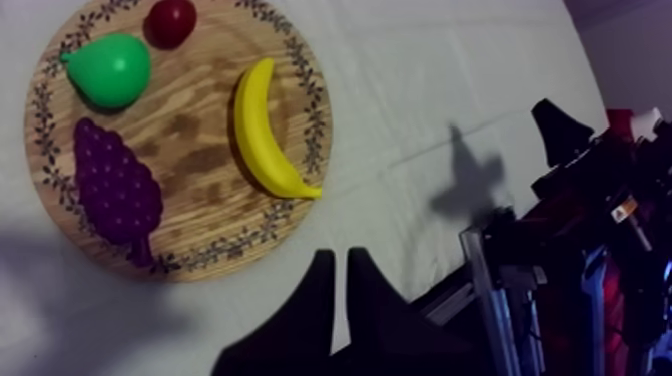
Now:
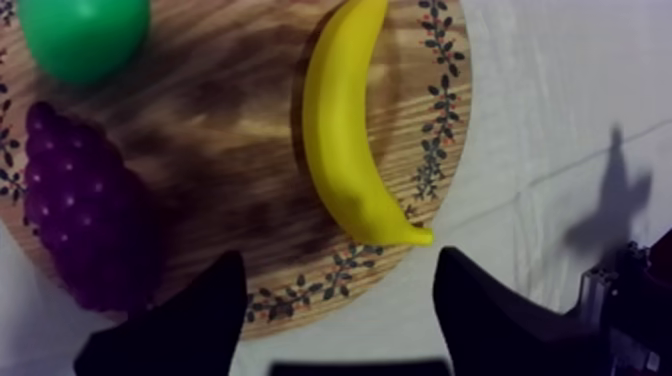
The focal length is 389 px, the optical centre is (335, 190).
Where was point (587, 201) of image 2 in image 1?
[442, 178]
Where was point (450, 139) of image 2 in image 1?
[322, 137]
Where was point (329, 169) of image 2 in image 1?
[252, 147]
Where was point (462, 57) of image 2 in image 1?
[322, 89]
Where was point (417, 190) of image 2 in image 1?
[307, 168]
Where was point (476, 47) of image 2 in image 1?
[330, 83]
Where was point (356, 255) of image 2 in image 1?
[277, 211]
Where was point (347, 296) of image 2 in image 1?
[276, 239]
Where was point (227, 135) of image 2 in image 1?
[192, 143]
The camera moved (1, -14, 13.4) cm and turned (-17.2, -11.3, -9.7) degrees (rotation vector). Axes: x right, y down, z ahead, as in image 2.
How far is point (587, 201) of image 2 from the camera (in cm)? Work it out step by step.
In image 1: (442, 178)
Lens distortion: too large to triangulate
Depth by eye: about 31.5 cm
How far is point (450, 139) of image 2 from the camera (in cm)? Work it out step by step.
In image 1: (322, 137)
Lens distortion: small
With the camera's turn undone = (322, 137) rotated by (17.2, 11.3, 9.7) degrees = (423, 12)
Shift in y = 12 - 139 = -127 px
Pixels from centre = 12 - 190 = -178 px
Depth = (focal length * move down - pixels from centre * move ahead) / shift = (389 * (-14) - (-178) * 13.4) / (-127) = (-5446 - (-2385.2)) / (-127) = -3060.8 / (-127) = 24.1 cm
